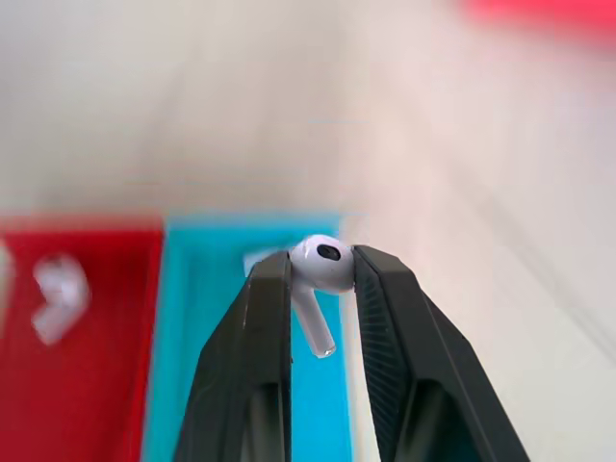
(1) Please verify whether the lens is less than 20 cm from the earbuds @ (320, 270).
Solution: Yep
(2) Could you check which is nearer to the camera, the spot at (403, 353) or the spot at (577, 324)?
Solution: The spot at (403, 353)
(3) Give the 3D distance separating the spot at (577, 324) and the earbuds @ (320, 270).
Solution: 18.6 cm
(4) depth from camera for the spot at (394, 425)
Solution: 6.5 cm
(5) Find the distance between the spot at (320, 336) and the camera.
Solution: 10.6 cm
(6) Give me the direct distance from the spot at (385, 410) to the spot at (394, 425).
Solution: 0.4 cm
